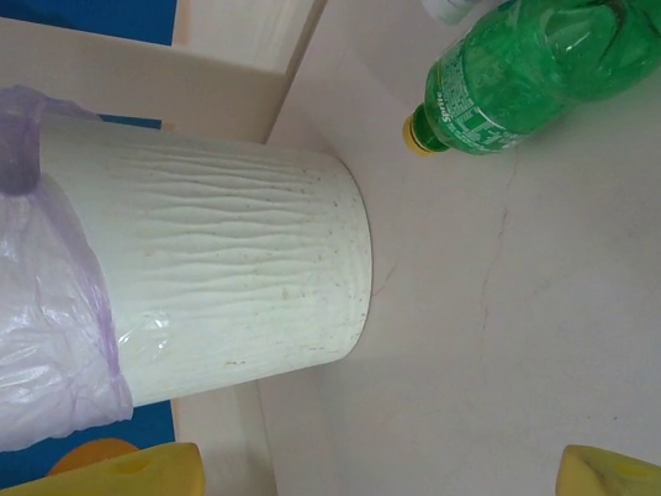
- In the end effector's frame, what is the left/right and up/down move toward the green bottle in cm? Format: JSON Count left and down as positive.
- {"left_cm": -6.4, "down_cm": -7.1}
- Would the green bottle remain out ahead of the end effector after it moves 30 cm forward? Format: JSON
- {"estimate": false}
